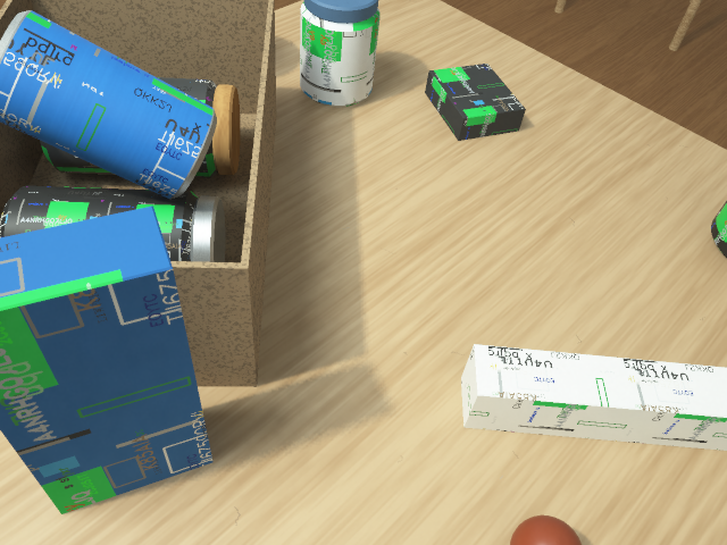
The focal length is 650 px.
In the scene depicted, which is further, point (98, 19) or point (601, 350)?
point (98, 19)

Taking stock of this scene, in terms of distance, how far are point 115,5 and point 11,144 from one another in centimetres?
14.2

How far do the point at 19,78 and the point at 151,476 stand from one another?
0.233 m

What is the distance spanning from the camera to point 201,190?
54.2 centimetres

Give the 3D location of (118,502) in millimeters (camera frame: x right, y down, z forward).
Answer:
(-141, 133, 372)

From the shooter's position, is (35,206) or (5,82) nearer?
(5,82)

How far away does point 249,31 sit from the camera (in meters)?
0.552

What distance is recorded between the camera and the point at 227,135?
50.0 centimetres

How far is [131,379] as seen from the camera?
29.8 cm

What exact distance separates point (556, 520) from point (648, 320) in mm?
208

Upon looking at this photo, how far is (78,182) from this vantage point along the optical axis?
21.08 inches

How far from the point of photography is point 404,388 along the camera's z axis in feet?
1.435

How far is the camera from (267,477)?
389mm

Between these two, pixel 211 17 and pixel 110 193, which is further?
pixel 211 17

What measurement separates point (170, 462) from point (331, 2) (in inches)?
15.93

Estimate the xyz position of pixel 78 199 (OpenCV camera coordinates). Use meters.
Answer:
(-0.185, -0.048, 0.421)

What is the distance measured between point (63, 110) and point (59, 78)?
17 millimetres

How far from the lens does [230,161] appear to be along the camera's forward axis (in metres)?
0.513

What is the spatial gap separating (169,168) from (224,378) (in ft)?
0.451

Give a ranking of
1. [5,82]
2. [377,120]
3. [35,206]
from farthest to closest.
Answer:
[377,120], [35,206], [5,82]

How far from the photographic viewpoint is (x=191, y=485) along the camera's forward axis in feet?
1.253

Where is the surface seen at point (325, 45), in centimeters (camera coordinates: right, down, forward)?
(-3.5, -20.6, 58.6)

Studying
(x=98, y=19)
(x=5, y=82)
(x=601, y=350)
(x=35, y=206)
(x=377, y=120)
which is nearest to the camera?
(x=5, y=82)
